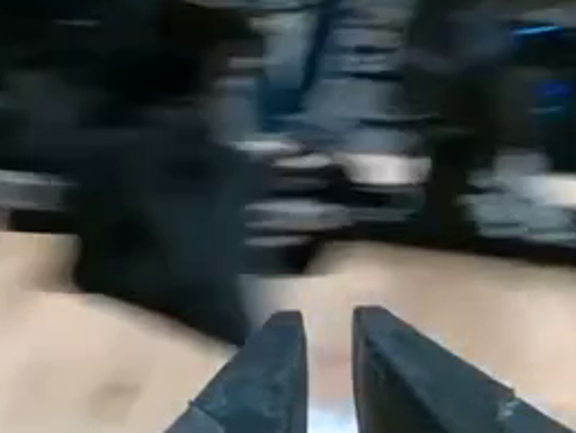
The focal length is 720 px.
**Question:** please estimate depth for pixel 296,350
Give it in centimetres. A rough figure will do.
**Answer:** around 9 cm

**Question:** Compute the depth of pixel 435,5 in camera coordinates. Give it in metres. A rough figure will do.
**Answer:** around 0.46 m

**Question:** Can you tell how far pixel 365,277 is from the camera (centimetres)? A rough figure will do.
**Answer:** around 50 cm

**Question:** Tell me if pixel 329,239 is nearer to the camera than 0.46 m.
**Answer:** yes

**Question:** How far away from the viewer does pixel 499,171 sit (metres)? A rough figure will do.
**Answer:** around 0.52 m

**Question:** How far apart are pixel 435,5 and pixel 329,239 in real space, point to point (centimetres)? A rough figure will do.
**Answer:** around 22 cm

